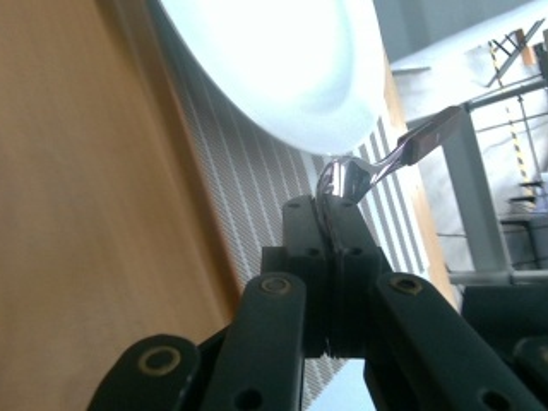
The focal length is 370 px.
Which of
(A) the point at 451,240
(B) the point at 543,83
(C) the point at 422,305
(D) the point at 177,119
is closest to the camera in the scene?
(C) the point at 422,305

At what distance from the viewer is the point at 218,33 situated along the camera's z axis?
0.686ft

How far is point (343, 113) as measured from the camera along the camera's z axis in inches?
10.48

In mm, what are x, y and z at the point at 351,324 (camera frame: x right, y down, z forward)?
(17, 26, 81)

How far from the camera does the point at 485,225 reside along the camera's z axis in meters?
1.401

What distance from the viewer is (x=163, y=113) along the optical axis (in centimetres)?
18.0

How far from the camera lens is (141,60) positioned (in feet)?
0.581

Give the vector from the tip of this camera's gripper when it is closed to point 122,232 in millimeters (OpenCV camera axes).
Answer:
(-75, 5, 45)

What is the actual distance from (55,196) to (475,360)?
0.145 meters

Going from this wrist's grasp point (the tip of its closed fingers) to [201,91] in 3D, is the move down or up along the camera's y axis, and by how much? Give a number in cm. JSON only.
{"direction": "up", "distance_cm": 6.8}

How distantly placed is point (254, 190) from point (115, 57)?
0.322 feet

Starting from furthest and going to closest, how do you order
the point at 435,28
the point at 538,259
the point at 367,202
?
1. the point at 538,259
2. the point at 435,28
3. the point at 367,202

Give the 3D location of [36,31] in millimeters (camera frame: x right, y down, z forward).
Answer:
(-93, -69, 148)

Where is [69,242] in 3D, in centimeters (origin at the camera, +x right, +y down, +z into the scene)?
(-7.8, 1.4, 14.3)

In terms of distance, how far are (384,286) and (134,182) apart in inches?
5.01

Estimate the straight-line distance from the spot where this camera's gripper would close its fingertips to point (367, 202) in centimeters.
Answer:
20.9

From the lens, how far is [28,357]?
0.422 ft

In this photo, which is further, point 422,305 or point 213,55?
point 213,55

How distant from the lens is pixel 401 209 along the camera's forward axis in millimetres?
355

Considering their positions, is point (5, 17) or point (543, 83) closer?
point (5, 17)

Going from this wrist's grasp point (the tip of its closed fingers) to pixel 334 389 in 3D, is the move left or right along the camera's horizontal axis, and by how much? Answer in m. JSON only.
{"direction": "right", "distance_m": 0.028}

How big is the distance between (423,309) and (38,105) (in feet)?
0.498

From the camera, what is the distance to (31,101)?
0.142 meters

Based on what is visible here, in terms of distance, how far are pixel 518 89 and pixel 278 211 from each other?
1202 mm

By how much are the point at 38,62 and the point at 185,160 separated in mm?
69

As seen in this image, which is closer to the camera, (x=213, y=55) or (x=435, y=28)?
(x=213, y=55)

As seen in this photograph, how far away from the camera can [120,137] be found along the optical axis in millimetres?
164
